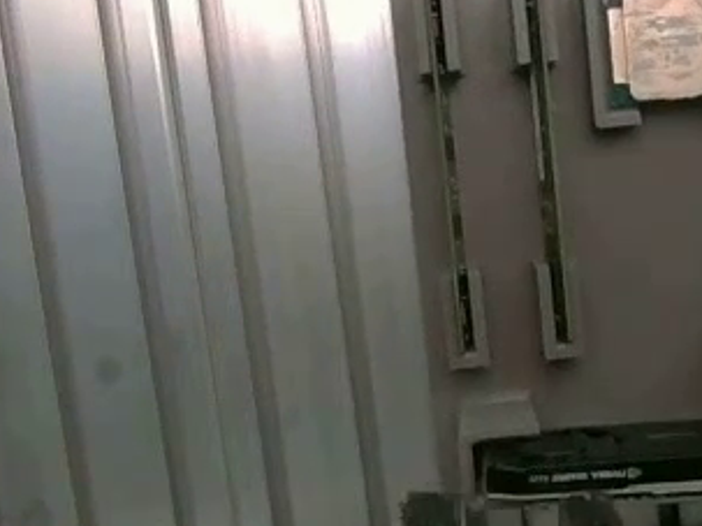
- Give the range difference of the spot at [515, 232] relative to the spot at [668, 497].
(A) 17 mm (B) 34 mm (C) 141 mm (D) 70 mm
- D
- What's the camera's distance to the spot at [656, 355]?
(A) 746 mm (B) 353 mm
- B
- Estimate the extra distance from the camera to the spot at [82, 318] compared with the spot at [670, 77].
(A) 56 mm (B) 88 mm
- A
- How distant is the ram at [540, 163] from the spot at [72, 61]?
(A) 41 mm (B) 191 mm (C) 89 mm (D) 19 mm
- B
